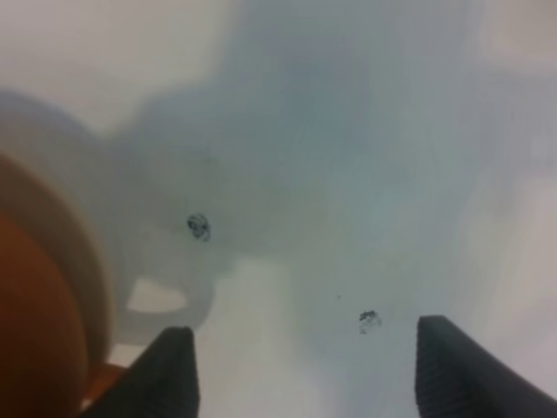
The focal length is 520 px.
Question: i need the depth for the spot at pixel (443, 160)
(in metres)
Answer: 0.194 m

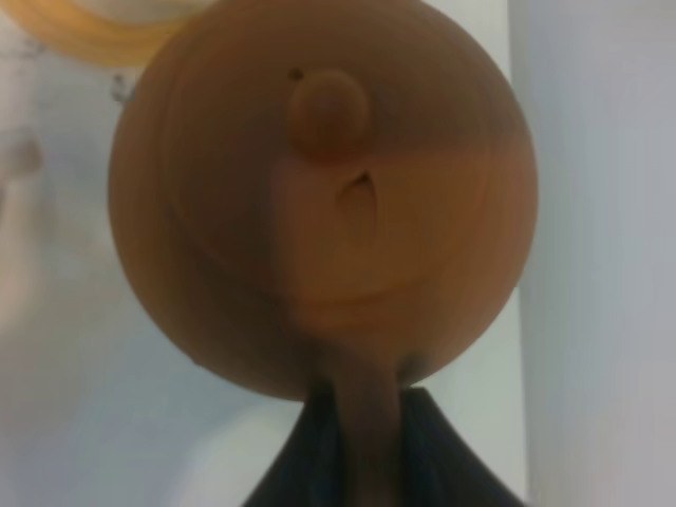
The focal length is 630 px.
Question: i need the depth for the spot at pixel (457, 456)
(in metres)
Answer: 0.090 m

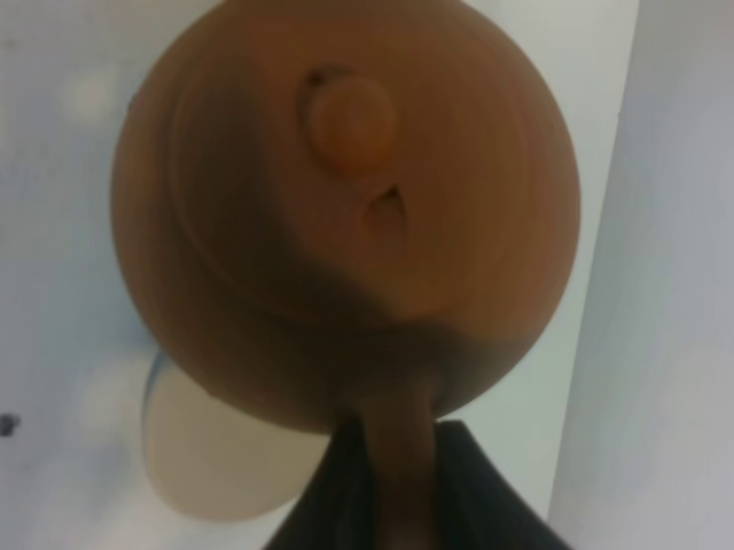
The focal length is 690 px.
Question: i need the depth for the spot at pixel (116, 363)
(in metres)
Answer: 0.212 m

